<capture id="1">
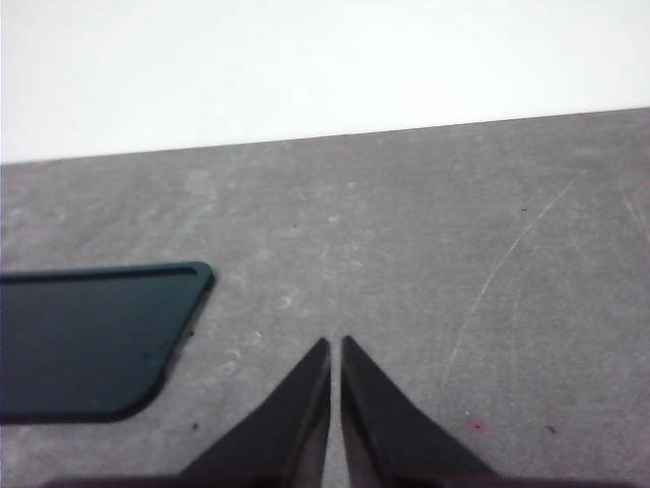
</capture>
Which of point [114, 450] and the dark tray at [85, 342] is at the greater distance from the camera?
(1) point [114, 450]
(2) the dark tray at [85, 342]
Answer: 2
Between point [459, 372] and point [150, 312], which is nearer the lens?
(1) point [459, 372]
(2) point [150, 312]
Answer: 1
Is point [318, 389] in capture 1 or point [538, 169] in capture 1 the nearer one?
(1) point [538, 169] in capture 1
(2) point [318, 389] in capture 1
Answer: 2
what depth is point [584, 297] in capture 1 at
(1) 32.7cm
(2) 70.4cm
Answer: 1
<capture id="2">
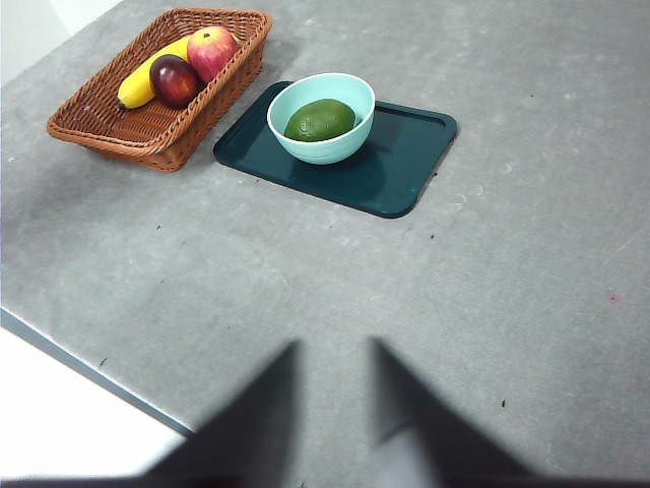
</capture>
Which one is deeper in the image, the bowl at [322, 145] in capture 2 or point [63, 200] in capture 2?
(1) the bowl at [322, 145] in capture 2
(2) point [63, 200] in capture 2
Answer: 2
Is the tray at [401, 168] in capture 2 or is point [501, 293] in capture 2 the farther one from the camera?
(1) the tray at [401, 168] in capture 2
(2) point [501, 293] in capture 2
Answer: 1
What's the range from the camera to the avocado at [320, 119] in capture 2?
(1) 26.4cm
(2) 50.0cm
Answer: 2
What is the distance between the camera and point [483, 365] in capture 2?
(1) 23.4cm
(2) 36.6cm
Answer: 2
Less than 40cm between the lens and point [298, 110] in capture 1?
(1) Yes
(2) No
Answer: 2
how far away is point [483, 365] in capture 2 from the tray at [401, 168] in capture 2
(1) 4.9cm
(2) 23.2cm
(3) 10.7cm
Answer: 2
